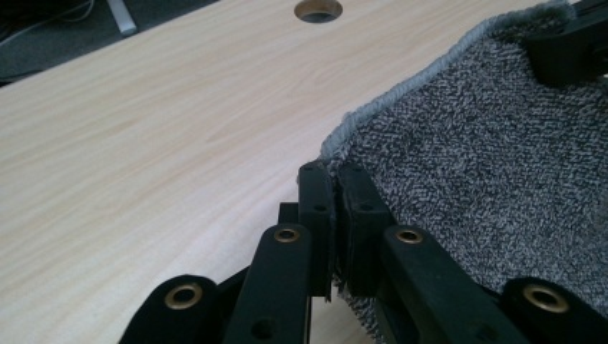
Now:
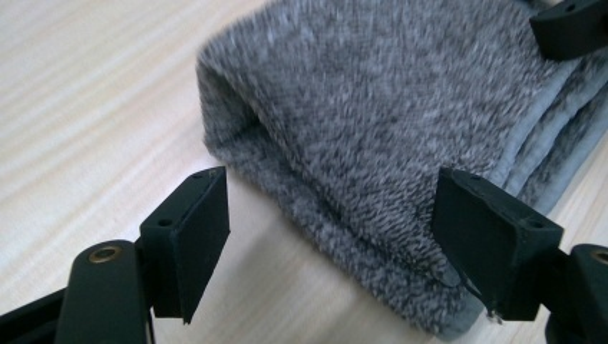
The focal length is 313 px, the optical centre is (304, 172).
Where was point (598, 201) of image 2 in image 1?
out of view
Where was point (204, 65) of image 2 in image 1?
moved
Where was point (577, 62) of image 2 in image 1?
moved
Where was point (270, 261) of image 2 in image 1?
out of view
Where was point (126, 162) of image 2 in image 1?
out of view
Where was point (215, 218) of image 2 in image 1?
on the gripper
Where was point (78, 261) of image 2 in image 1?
on the gripper
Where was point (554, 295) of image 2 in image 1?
on the gripper
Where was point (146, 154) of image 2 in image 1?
out of view
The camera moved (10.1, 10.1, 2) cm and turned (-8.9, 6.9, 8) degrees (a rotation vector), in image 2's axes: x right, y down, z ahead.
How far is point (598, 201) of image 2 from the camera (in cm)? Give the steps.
In image 1: out of view, so can't triangulate
Depth: about 12.6 cm
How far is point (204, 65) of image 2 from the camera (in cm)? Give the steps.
In image 1: it moved, so can't triangulate
Depth: about 9.1 cm
